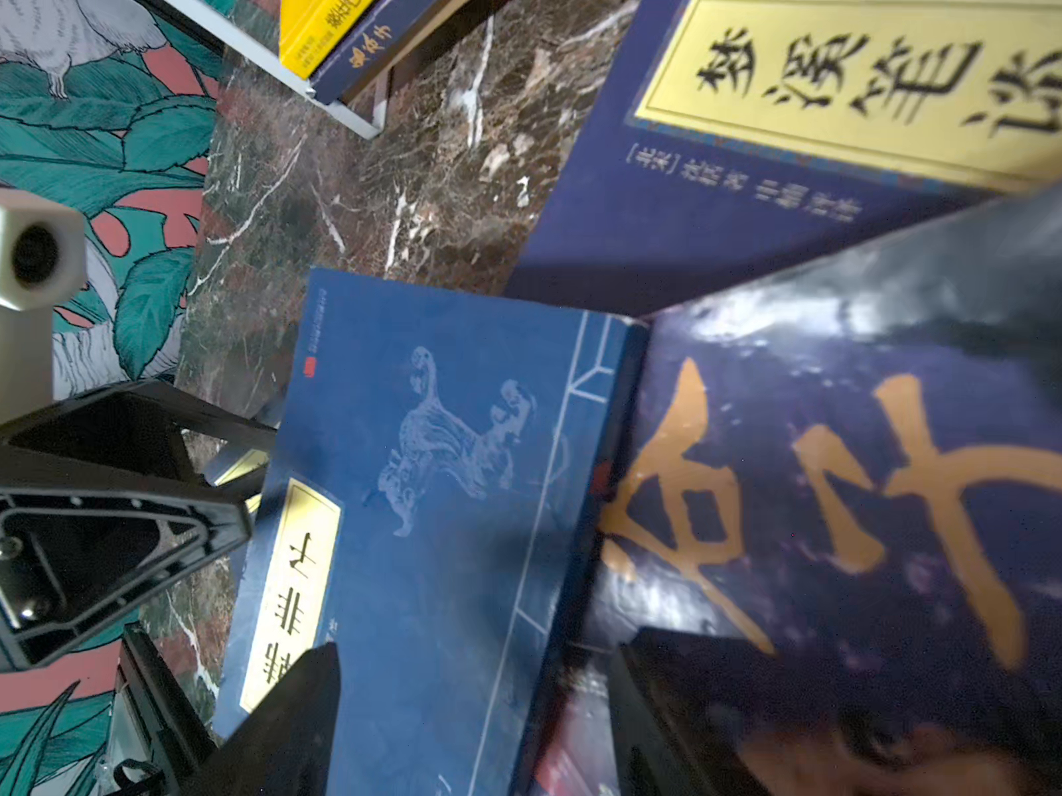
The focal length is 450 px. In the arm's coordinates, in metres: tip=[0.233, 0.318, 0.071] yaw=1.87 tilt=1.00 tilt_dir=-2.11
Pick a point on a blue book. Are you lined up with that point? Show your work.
Blue book: at (440, 497)
Where the gripper would land, going straight down: (514, 652)
Gap right in the picture: about -0.021 m
Gap up in the picture: about 0.034 m
Picture right, in the arm's axes = (cos(yaw), sin(yaw)) = (cos(1.87), sin(1.87)) = (-0.295, 0.956)
Picture up, in the arm's axes = (-sin(yaw), cos(yaw)) = (-0.956, -0.295)
Move = gap right * picture right + gap up * picture up = -0.021 * (-0.295, 0.956) + 0.034 * (-0.956, -0.295) = (-0.026, -0.030) m
New position = tip + move = (0.233, 0.318) + (-0.026, -0.030) = (0.207, 0.288) m
Distance to move = sqrt((-0.026)^2 + (-0.030)^2) = 0.040 m
Lined up (within 0.02 m)? 0.040 >= 0.02, so no
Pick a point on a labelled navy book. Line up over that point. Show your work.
Labelled navy book: at (804, 124)
Where the gripper would land, going straight down: (514, 652)
Gap right in the picture: about 0.067 m
Gap up in the picture: about 0.107 m
Picture right, in the arm's axes = (cos(yaw), sin(yaw)) = (cos(1.87), sin(1.87)) = (-0.295, 0.956)
Picture up, in the arm's axes = (-sin(yaw), cos(yaw)) = (-0.956, -0.295)
Move = gap right * picture right + gap up * picture up = 0.067 * (-0.295, 0.956) + 0.107 * (-0.956, -0.295) = (-0.122, 0.032) m
New position = tip + move = (0.233, 0.318) + (-0.122, 0.032) = (0.111, 0.350) m
Distance to move = sqrt((-0.122)^2 + 0.032^2) = 0.126 m
Lined up before the move (within 0.02 m)? 0.126 >= 0.02, so no
